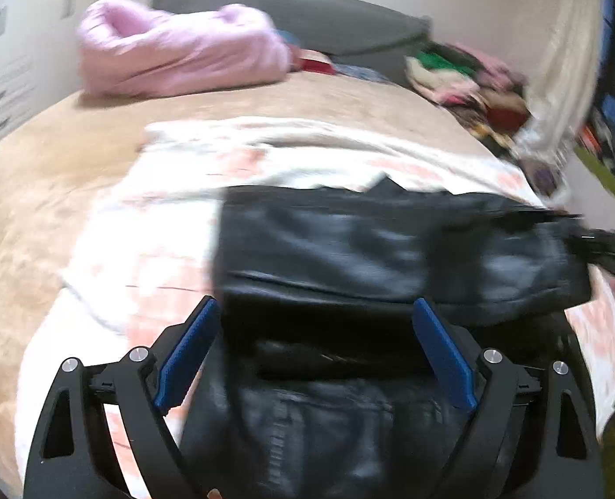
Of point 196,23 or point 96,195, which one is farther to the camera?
point 196,23

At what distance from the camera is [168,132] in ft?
1.320

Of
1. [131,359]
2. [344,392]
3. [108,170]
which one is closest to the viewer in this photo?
[131,359]

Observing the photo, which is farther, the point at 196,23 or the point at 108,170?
the point at 196,23

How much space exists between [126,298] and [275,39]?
1.066 metres

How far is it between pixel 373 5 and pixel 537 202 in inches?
71.76

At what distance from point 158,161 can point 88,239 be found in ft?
0.625

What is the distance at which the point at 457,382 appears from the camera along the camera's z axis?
6.7 centimetres

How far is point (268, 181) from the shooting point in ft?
1.232

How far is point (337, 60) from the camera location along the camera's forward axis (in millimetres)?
1531

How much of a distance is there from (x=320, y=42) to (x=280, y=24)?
318mm

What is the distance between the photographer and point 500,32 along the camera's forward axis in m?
1.330

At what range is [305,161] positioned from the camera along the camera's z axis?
448mm

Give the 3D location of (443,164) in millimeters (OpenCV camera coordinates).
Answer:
(326, -198, 565)

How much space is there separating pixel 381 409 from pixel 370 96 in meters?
1.203

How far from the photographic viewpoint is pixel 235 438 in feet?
0.463

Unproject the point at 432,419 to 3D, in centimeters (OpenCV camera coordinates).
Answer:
(9.8, 13.9, 16.8)

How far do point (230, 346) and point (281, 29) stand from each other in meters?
1.974

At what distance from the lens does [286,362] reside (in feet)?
0.576

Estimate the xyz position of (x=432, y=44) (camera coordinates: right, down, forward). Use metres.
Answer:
(0.808, -1.319, 1.242)

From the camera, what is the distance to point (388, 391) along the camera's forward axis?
18.6 centimetres

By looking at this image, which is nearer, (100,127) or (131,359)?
(131,359)

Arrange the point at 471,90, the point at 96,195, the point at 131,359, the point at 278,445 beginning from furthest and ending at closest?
the point at 471,90
the point at 96,195
the point at 278,445
the point at 131,359
